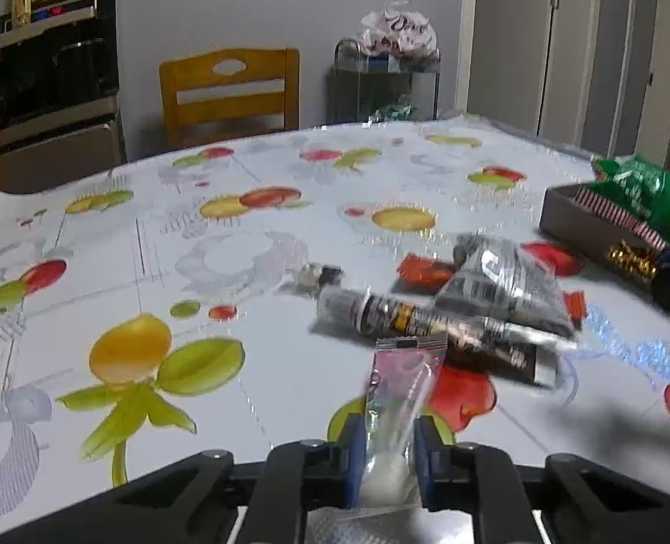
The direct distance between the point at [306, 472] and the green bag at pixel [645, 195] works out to 12.0 in.
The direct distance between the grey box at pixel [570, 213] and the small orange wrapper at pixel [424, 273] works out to 6.0 in.
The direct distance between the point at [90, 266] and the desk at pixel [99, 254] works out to 0.8 in.
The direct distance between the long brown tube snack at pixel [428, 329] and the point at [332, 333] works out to 2.2 in.
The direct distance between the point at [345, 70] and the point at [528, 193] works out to 44.8 in.
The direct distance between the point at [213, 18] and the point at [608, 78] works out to 84.9 in.
